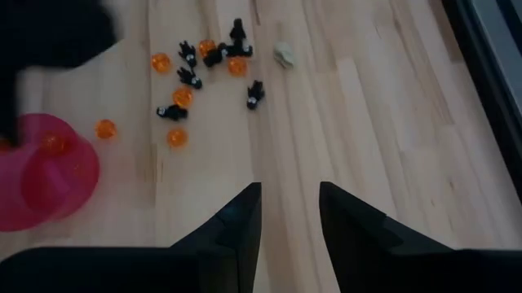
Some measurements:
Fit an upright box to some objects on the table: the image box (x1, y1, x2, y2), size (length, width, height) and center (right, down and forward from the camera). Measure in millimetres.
1. small black figurine: [204, 43, 231, 68], [34, 14, 18], [-54, -111, 331] mm

